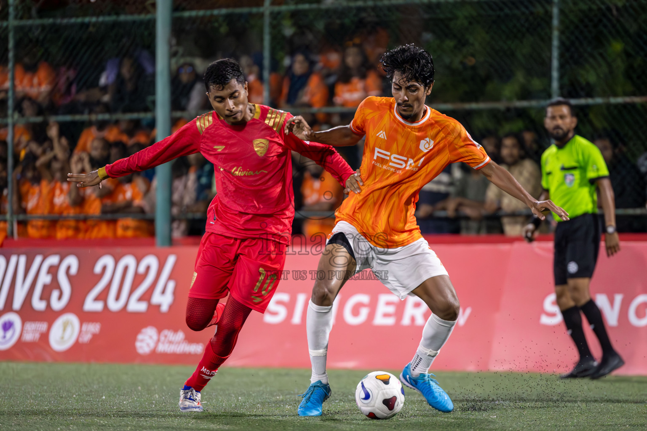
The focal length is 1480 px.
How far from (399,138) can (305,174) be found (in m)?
7.82

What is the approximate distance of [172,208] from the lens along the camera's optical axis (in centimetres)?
1795

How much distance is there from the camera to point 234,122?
31.6 feet

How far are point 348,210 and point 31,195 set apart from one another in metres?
9.86

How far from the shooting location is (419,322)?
1472 centimetres

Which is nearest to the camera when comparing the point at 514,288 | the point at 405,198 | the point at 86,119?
the point at 405,198

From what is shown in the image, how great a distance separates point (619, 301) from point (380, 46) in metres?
4.85

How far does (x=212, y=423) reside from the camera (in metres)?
8.45

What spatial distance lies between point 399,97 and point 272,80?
9.54 meters

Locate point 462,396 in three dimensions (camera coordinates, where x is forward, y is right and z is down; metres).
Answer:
(11.11, 1.04, 1.36)

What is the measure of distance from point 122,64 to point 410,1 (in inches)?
161

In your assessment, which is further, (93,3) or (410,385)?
(93,3)

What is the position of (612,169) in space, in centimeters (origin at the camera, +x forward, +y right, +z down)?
(1580, 310, -49)

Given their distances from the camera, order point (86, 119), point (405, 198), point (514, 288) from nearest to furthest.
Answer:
1. point (405, 198)
2. point (514, 288)
3. point (86, 119)

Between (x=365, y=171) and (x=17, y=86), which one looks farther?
(x=17, y=86)

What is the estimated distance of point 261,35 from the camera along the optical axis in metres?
18.9

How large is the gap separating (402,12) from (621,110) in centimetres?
276

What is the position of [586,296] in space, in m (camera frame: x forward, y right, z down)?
(13.70, 2.45, 0.76)

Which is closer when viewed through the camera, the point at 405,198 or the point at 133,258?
the point at 405,198

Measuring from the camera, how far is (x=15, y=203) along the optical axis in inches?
723

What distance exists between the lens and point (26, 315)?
1622cm

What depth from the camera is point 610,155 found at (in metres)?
16.0

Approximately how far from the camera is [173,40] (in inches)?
693
